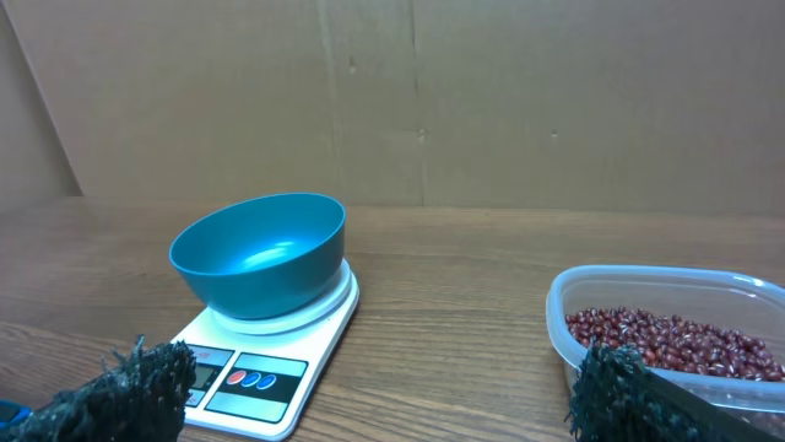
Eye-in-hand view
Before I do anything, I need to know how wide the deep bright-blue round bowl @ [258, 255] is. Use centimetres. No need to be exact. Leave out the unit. 14
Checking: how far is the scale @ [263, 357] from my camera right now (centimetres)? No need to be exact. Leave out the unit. 34
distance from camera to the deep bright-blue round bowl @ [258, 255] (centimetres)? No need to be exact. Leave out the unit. 45
